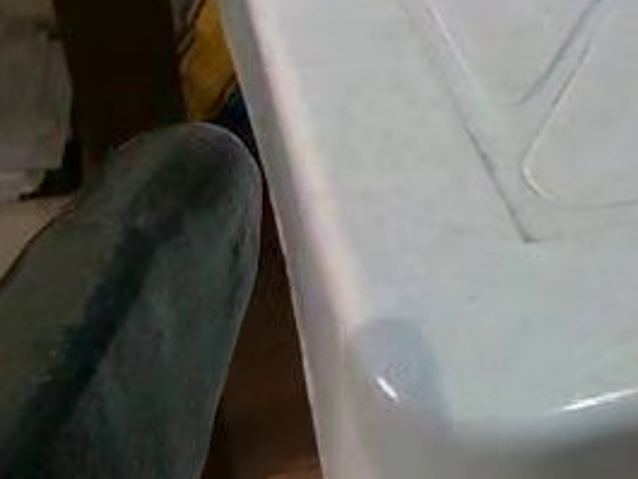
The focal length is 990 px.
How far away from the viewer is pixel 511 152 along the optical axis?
6.17 inches

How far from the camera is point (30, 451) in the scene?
64 mm

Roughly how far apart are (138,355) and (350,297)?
7.0 centimetres

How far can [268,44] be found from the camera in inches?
7.57

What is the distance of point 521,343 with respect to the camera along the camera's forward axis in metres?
0.129

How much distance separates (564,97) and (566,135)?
0.011m

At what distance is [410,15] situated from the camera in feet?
0.611

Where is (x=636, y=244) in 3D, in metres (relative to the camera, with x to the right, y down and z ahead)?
(0.047, 0.001, 0.141)

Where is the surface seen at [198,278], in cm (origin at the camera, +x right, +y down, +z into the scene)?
(-1.0, 0.3, 8.7)

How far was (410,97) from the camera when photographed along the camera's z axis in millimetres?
167

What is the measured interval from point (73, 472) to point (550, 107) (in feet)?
0.390

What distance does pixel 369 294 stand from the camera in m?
0.139

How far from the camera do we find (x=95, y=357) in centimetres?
6.9

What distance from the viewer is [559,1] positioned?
191 mm

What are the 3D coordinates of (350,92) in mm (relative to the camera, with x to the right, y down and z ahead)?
(6, -25, 171)
